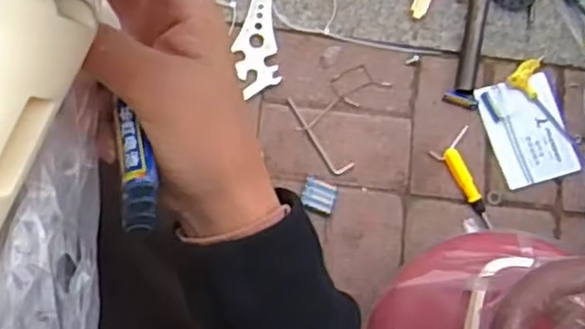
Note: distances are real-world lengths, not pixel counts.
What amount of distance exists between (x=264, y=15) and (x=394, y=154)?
0.243 metres

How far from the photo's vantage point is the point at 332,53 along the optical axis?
0.899 metres

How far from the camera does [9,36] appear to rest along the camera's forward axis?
0.203 m

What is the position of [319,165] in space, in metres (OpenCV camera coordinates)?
(0.033, 0.001, 0.876)

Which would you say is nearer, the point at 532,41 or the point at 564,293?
the point at 564,293

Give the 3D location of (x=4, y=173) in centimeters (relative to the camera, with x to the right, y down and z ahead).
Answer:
(-9.3, 0.3, 21.9)

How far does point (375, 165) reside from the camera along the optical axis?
2.915 ft

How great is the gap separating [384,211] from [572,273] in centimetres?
37.8

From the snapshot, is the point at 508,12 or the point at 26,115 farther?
the point at 508,12

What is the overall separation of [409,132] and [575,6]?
0.889 feet

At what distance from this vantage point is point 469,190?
88.0 cm

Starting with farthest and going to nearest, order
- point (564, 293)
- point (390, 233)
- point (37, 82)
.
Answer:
point (390, 233), point (564, 293), point (37, 82)

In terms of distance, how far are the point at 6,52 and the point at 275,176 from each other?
670mm

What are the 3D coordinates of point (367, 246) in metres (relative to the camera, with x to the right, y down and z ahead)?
(0.092, 0.102, 0.872)

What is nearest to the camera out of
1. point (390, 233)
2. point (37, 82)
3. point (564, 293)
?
point (37, 82)

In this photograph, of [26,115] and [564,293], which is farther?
[564,293]

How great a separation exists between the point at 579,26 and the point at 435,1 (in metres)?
0.194

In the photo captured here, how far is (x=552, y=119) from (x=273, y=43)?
37.3cm

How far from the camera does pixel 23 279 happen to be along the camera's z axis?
0.217 metres

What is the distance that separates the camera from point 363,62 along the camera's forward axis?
904 mm

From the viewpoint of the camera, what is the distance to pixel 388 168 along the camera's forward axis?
2.917ft

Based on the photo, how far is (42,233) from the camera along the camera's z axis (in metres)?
0.227

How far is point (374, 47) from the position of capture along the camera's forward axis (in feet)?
2.974
